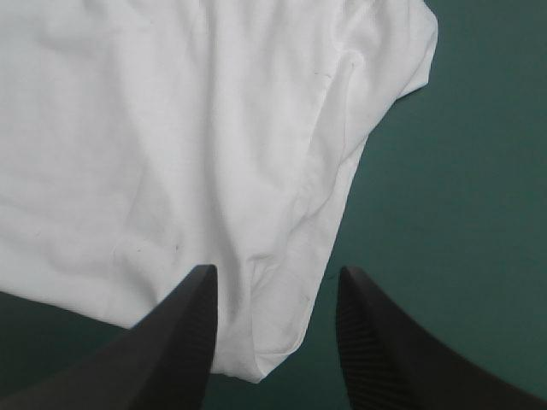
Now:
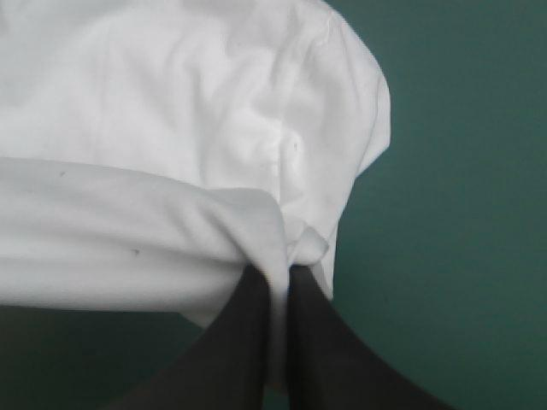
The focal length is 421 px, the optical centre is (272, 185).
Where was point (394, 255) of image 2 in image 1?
[413, 172]
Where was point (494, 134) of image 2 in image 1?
[516, 92]
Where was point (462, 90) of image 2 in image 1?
[498, 51]
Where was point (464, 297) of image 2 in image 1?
[463, 217]
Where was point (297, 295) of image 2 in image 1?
on the gripper
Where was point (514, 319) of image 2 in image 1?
[501, 243]
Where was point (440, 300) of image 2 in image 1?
[443, 215]
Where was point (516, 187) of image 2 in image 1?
[525, 138]
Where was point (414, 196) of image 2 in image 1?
[440, 128]
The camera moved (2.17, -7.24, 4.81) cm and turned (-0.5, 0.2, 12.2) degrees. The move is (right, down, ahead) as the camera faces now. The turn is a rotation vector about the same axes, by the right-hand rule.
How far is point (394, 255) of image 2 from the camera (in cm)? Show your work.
Match in image 1: (413, 172)
Lens distortion: small
With the camera's turn undone = (413, 172) rotated by (0.5, -0.2, -12.2) degrees = (405, 139)
Parallax in y = 139 − 255 = -116 px
Pixels from centre = 139 − 185 = -46 px
Depth = (focal length × move down − pixels from centre × move ahead) / parallax = (421 × (-7.24) − (-46) × 4.81) / (-116) = (-3048.04 − (-221.26)) / (-116) = -2826.78 / (-116) = 24.4 cm
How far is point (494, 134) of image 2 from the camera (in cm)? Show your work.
Match in image 1: (516, 92)
Lens distortion: small
With the camera's turn undone = (516, 92) rotated by (0.5, -0.2, -12.2) degrees = (489, 39)
Parallax in y = 39 − 134 = -95 px
Pixels from centre = 39 − 185 = -146 px
Depth = (focal length × move down − pixels from centre × move ahead) / parallax = (421 × (-7.24) − (-146) × 4.81) / (-95) = (-3048.04 − (-702.26)) / (-95) = -2345.78 / (-95) = 24.7 cm
